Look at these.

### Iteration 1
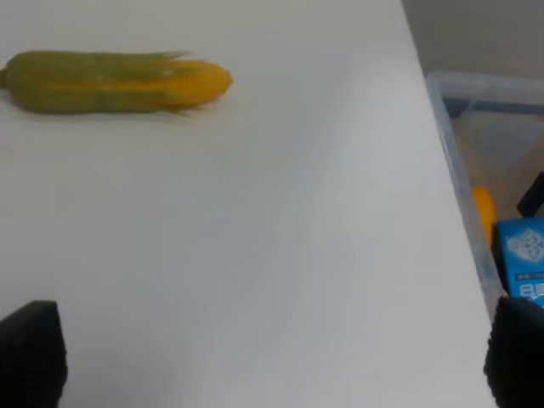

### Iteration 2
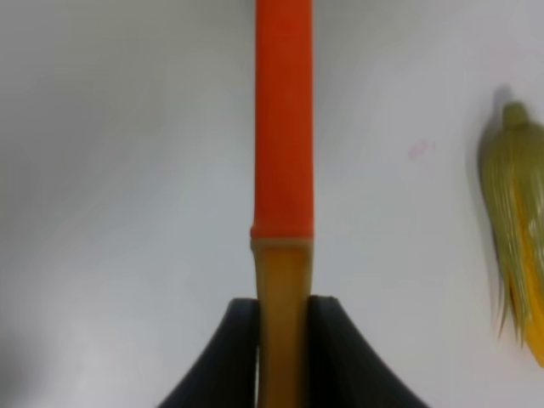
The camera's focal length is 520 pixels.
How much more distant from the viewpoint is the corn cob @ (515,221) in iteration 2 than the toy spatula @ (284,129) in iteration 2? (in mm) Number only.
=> 245
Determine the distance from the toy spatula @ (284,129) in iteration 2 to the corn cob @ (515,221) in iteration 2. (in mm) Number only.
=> 295
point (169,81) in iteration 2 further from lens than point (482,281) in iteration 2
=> No.
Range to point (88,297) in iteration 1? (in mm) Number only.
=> 375
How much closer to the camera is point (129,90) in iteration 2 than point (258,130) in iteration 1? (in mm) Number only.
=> 167
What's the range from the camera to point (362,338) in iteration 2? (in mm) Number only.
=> 95
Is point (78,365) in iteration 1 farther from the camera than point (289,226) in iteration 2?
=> Yes.
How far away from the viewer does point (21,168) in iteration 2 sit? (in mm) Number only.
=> 319
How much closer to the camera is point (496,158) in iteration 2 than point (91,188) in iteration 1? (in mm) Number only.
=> 62
